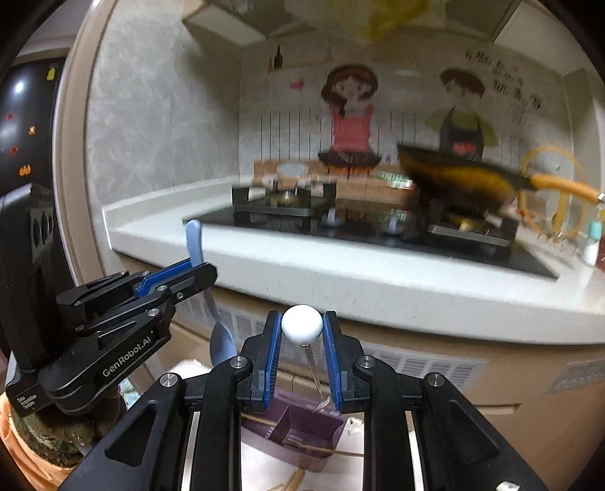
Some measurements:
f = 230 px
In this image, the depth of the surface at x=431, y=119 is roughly fifty-seven centimetres.
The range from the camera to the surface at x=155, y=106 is forty-seven centimetres.
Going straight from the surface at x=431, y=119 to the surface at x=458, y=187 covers forty-two centimetres.
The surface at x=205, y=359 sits forty-six centimetres from the camera.
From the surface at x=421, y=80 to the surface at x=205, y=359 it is one hundred two centimetres.
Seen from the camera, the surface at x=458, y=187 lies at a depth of thirty-three centimetres.
